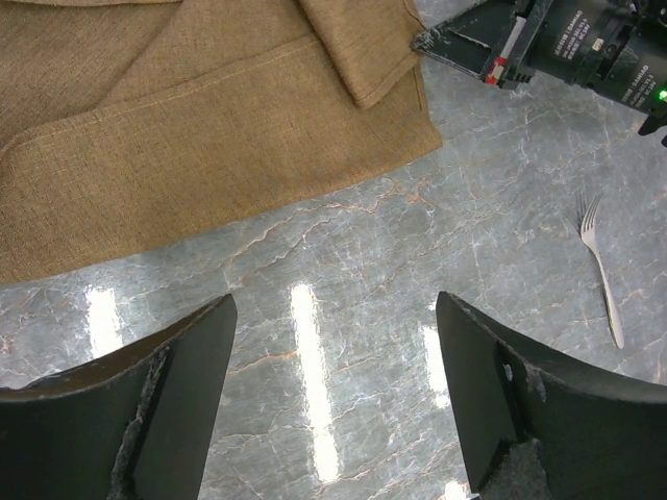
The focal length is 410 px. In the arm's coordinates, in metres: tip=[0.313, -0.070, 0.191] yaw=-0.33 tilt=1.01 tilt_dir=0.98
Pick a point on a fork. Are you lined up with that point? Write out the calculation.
Fork: pixel (587, 216)
Where the gripper would land if lowered straight down: (247, 294)
Gap right in the image ≈ 0.393 m
Gap up in the image ≈ 0.085 m
Image right, in the arm's axes = (cos(yaw), sin(yaw)) = (cos(-0.33), sin(-0.33)) = (0.946, -0.324)
Image up, in the arm's axes = (-sin(yaw), cos(yaw)) = (0.324, 0.946)
Move = gap right × image right + gap up × image up = 0.393 × (0.946, -0.324) + 0.085 × (0.324, 0.946) = (0.399, -0.047) m
Goal = tip + move = (0.313, -0.070) + (0.399, -0.047) = (0.712, -0.117) m
Distance to move = √(0.399² + (-0.047)²) = 0.402 m
Lined up (within 0.02 m)? 0.402 ≥ 0.02, so no
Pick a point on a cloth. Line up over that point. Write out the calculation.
Cloth: pixel (163, 122)
Where the gripper would land if lowered straight down: (247, 294)
Gap right in the image ≈ -0.065 m
Gap up in the image ≈ 0.125 m
Image right, in the arm's axes = (cos(yaw), sin(yaw)) = (cos(-0.33), sin(-0.33)) = (0.946, -0.324)
Image up, in the arm's axes = (-sin(yaw), cos(yaw)) = (0.324, 0.946)
Move = gap right × image right + gap up × image up = -0.065 × (0.946, -0.324) + 0.125 × (0.324, 0.946) = (-0.021, 0.139) m
Goal = tip + move = (0.313, -0.070) + (-0.021, 0.139) = (0.292, 0.069) m
Distance to move = √((-0.021)² + 0.139²) = 0.141 m
Lined up already (within 0.02 m)? 0.141 ≥ 0.02, so no
